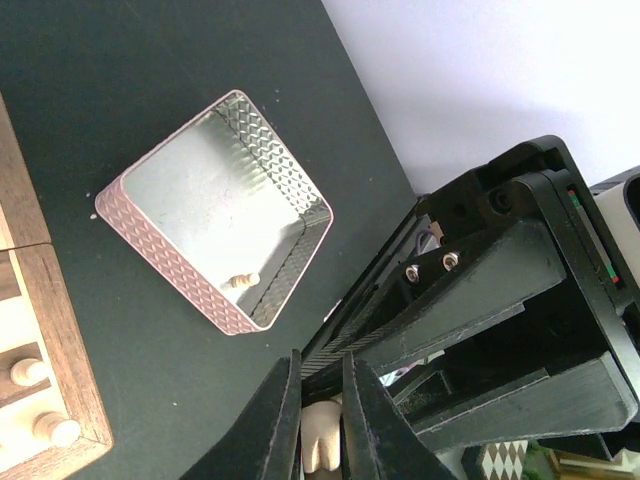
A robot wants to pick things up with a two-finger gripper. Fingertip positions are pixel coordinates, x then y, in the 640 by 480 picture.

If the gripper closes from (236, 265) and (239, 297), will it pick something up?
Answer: Yes

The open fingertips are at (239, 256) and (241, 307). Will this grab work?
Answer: No

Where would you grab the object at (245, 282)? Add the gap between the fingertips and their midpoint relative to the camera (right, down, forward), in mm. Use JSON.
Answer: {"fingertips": [[239, 266], [240, 296]], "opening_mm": 29, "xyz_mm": [-79, 37, 381]}

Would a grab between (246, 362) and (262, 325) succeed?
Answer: No

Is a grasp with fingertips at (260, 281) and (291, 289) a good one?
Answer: No

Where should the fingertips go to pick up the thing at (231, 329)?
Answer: [[153, 293], [195, 253]]

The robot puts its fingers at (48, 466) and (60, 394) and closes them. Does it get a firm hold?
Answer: Yes

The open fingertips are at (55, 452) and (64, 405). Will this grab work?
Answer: Yes

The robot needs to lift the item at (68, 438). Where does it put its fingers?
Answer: [[33, 463], [69, 397]]

